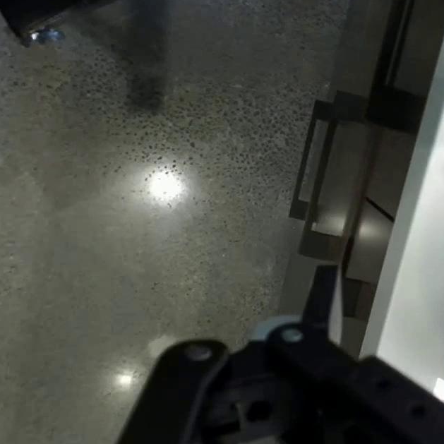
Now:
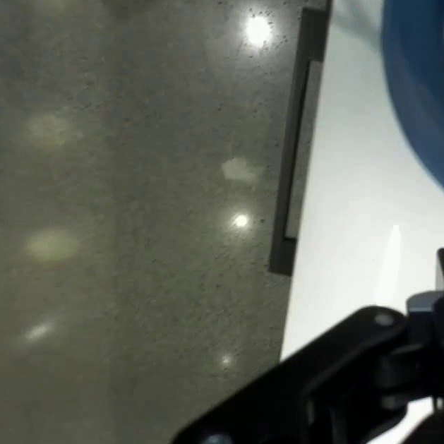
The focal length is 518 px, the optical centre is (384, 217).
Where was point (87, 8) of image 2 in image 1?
[25, 195]
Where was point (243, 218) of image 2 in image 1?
hidden
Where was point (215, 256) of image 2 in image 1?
hidden
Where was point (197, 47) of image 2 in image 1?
[137, 231]
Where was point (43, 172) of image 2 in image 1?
out of view
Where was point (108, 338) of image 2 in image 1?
out of view
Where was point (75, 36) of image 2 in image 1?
[6, 221]
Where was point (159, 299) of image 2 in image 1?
out of view
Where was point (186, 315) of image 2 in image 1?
out of view
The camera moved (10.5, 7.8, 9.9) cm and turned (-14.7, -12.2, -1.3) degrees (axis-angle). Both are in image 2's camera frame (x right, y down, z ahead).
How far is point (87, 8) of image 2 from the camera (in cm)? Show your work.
In image 1: (25, 195)
Lens distortion: small
Without the rotation = (25, 195) rotated by (14.7, 12.2, 1.3) degrees = (160, 61)
Shift in x = 160 − 87 = 73 px
Pixels from centre = 160 − 384 = -224 px
Depth = (focal length × move right − pixels from centre × move ahead) / shift = (518 × 10.5 − (-224) × 9.9) / 73 = (5439 − (-2217.6)) / 73 = 7656.6 / 73 = 104.9 cm
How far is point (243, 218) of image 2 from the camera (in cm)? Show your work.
In image 1: hidden, so can't triangulate
Depth by eye ≈ 126.3 cm
